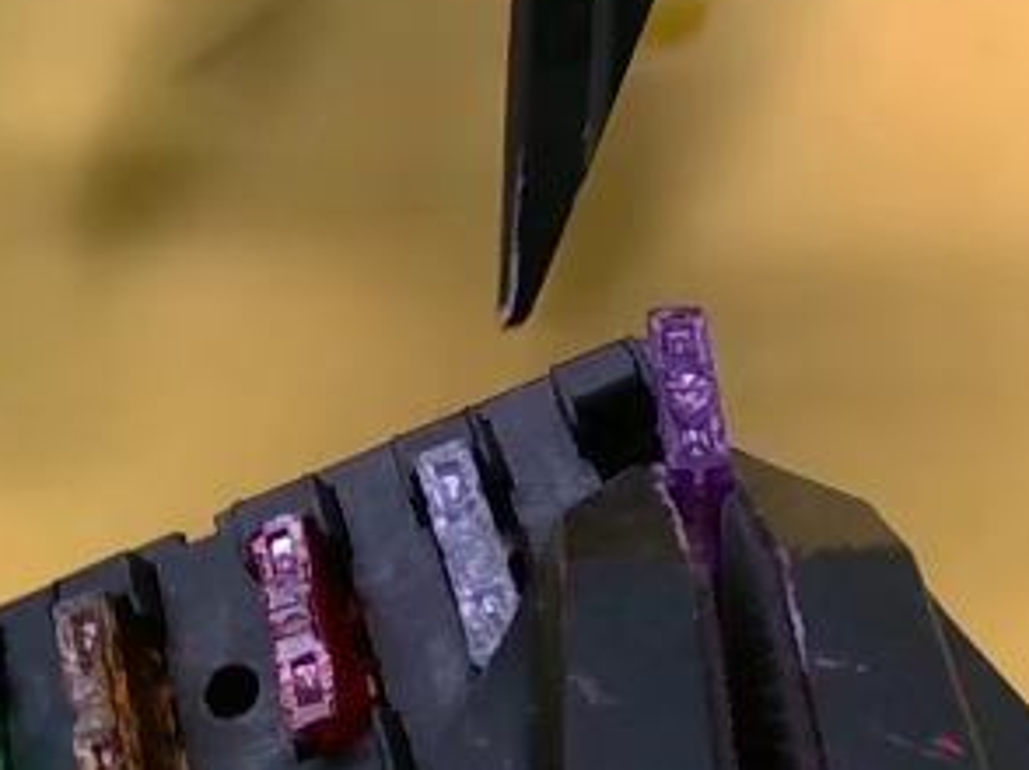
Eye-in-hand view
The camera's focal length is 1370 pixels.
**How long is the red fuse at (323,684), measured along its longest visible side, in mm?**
I make the red fuse at (323,684) about 21 millimetres.

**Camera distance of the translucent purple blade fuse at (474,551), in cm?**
Around 11.7 centimetres.

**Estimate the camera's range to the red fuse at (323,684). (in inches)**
Approximately 4.4 inches.

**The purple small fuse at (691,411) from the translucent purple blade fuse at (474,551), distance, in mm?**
They're about 25 millimetres apart.

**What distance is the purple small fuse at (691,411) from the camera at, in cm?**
I'd say 10.5 centimetres.

